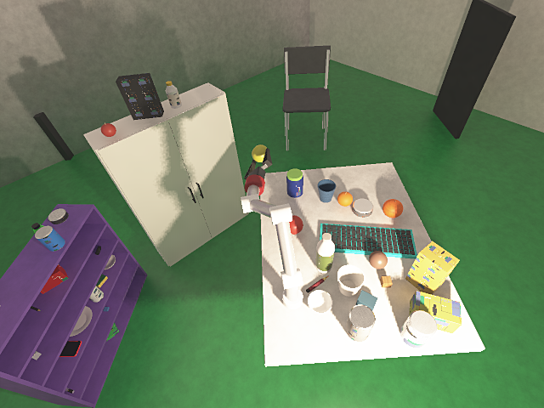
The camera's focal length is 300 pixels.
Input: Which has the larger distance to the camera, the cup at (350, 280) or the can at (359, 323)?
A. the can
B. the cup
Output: B
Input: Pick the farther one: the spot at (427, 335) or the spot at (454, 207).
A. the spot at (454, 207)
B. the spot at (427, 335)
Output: A
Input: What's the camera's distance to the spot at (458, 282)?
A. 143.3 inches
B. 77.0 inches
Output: B
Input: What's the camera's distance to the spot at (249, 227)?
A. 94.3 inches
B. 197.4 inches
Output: A
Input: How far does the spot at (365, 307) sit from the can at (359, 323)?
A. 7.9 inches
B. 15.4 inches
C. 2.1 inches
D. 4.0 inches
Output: C
